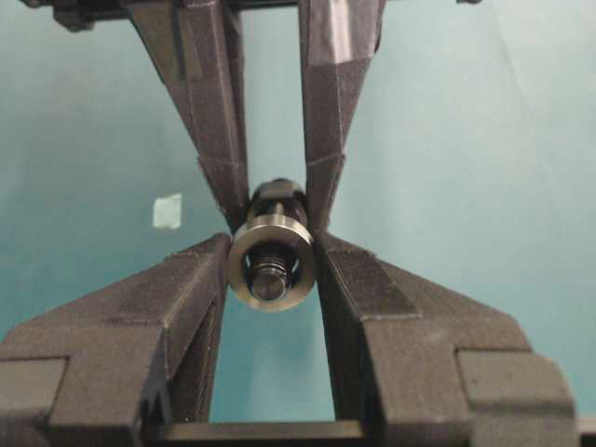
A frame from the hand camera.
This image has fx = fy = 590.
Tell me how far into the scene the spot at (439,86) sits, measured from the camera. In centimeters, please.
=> 27.2 centimeters, roughly.
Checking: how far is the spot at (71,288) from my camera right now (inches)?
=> Looks like 8.3 inches.
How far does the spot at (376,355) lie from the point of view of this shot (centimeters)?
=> Roughly 7.3 centimeters from the viewpoint.
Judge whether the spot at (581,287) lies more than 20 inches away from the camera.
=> nope
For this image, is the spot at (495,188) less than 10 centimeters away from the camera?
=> nope
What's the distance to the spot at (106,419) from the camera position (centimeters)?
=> It's about 6.4 centimeters away.
